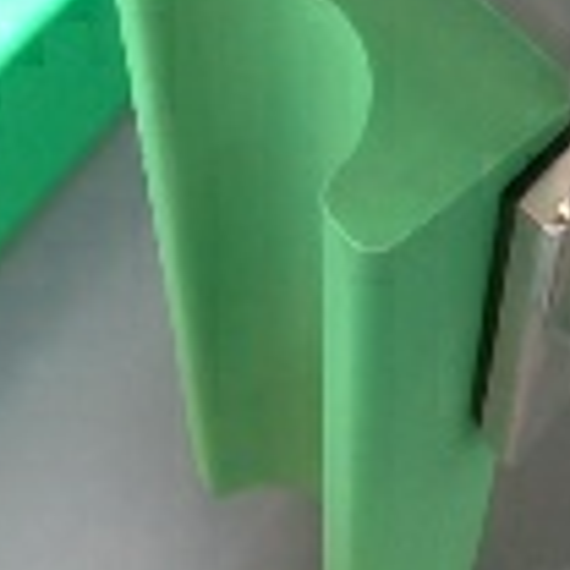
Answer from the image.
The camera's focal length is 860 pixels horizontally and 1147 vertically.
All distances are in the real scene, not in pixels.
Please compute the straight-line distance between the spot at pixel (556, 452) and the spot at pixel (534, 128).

17.8 centimeters

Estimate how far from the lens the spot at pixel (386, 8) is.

11.7 centimeters

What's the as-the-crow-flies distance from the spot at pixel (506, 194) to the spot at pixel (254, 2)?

4.4 centimeters

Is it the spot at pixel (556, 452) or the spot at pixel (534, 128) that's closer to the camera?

the spot at pixel (534, 128)

